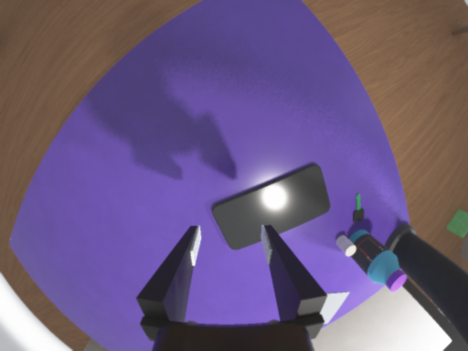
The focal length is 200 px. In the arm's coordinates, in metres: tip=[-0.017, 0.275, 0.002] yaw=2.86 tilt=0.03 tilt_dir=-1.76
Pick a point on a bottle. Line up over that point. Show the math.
Bottle: at (377, 260)
Spot straight below the gripper: (230, 201)
Error right in the picture ≈ 0.202 m
Error up in the picture ≈ -0.075 m
Picture right, in the arm's axes = (cos(yaw), sin(yaw)) = (cos(2.86), sin(2.86)) = (-0.961, 0.278)
Picture up, in the arm's axes = (-sin(yaw), cos(yaw)) = (-0.278, -0.961)
Move = error right × picture right + error up × picture up = 0.202 × (-0.961, 0.278) + (-0.075) × (-0.278, -0.961) = (-0.173, 0.128) m
Goal = tip + move = (-0.017, 0.275) + (-0.173, 0.128) = (-0.190, 0.403) m
Length of the move = √((-0.173)² + 0.128²) = 0.215 m
Lined up before moving (within 0.02 m)? 0.215 ≥ 0.02, so no
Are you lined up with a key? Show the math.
Key: at (358, 211)
Spot straight below the gripper: (230, 201)
Error right in the picture ≈ 0.204 m
Error up in the picture ≈ -0.028 m
Picture right, in the arm's axes = (cos(yaw), sin(yaw)) = (cos(2.86), sin(2.86)) = (-0.961, 0.278)
Picture up, in the arm's axes = (-sin(yaw), cos(yaw)) = (-0.278, -0.961)
Move = error right × picture right + error up × picture up = 0.204 × (-0.961, 0.278) + (-0.028) × (-0.278, -0.961) = (-0.188, 0.084) m
Goal = tip + move = (-0.017, 0.275) + (-0.188, 0.084) = (-0.205, 0.359) m
Length of the move = √((-0.188)² + 0.084²) = 0.206 m
Lined up (within 0.02 m)? 0.206 ≥ 0.02, so no
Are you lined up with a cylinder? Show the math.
Cylinder: at (345, 245)
Spot straight below the gripper: (230, 201)
Error right in the picture ≈ 0.174 m
Error up in the picture ≈ -0.073 m
Picture right, in the arm's axes = (cos(yaw), sin(yaw)) = (cos(2.86), sin(2.86)) = (-0.961, 0.278)
Picture up, in the arm's axes = (-sin(yaw), cos(yaw)) = (-0.278, -0.961)
Move = error right × picture right + error up × picture up = 0.174 × (-0.961, 0.278) + (-0.073) × (-0.278, -0.961) = (-0.147, 0.119) m
Goal = tip + move = (-0.017, 0.275) + (-0.147, 0.119) = (-0.164, 0.394) m
Length of the move = √((-0.147)² + 0.119²) = 0.189 m
Lined up (within 0.02 m)? 0.189 ≥ 0.02, so no
